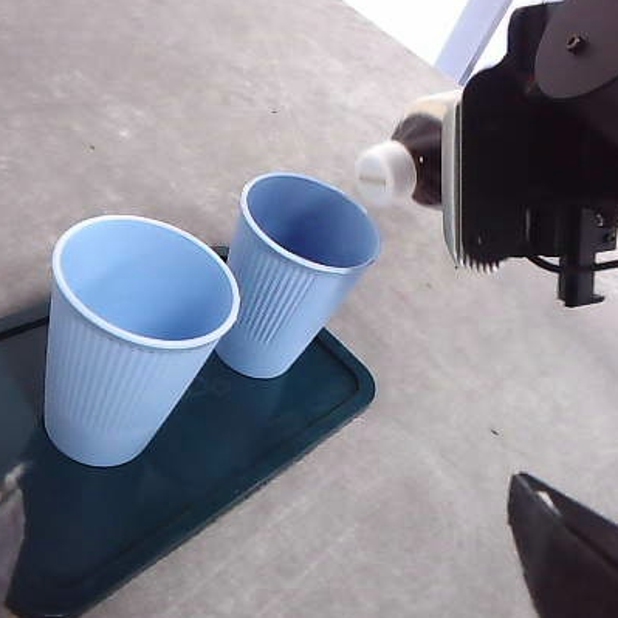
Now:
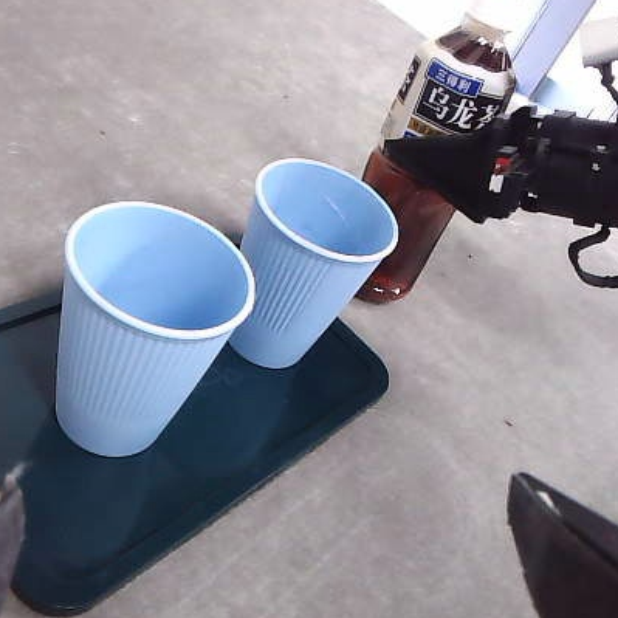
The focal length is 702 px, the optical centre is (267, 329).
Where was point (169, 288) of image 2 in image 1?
[156, 300]
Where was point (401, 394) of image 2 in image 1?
[388, 403]
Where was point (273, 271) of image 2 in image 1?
[259, 283]
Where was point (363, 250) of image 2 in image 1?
[350, 261]
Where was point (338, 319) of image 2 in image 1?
[324, 330]
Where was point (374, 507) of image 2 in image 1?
[360, 515]
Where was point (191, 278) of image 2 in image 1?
[178, 289]
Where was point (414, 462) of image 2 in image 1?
[400, 470]
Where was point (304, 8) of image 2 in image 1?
[292, 24]
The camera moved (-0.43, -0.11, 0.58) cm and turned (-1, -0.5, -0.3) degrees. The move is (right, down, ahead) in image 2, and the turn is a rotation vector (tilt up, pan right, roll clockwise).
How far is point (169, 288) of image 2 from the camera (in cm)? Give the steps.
In image 1: (156, 300)
Lens distortion: small
Without the rotation = (156, 300) rotated by (1, 0.5, 0.3) degrees = (162, 287)
Disparity in x = 162 - 169 = -7 px, too small to triangulate
Estimated depth ≈ 36.5 cm
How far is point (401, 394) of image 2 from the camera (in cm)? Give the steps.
In image 1: (388, 403)
Lens distortion: small
Without the rotation = (388, 403) rotated by (1, 0.5, 0.3) degrees = (394, 391)
Disparity in x = 394 - 401 = -7 px, too small to triangulate
Estimated depth ≈ 48.0 cm
